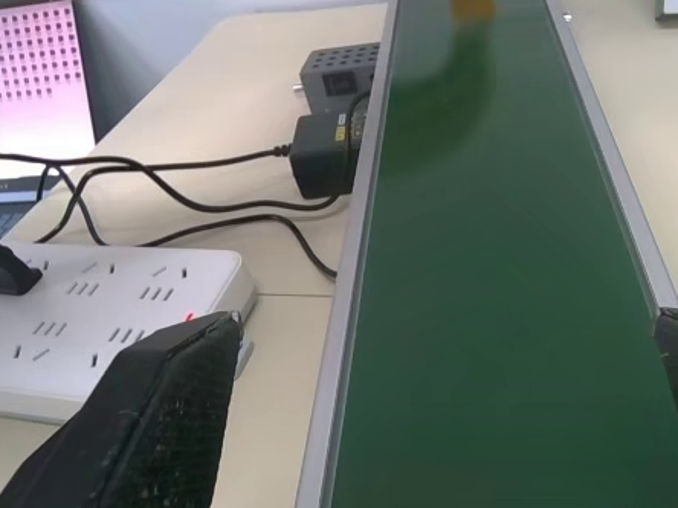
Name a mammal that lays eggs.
The platypus
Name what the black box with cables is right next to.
The metal-edged frame of the long green panel
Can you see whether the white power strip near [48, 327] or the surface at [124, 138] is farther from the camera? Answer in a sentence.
Of the white power strip near [48, 327] and the surface at [124, 138], the one with the larger depth is the surface at [124, 138].
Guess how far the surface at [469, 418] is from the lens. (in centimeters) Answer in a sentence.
The surface at [469, 418] lies at roughly 14.6 cm from the camera.
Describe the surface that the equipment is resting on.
The equipment is resting on a pale, cream-coloured tabletop.
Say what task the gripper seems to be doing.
Reaching over a green conveyor-like surface, possibly to pick something up
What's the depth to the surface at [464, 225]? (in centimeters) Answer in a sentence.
The camera is separated from the surface at [464, 225] by 20.4 cm.
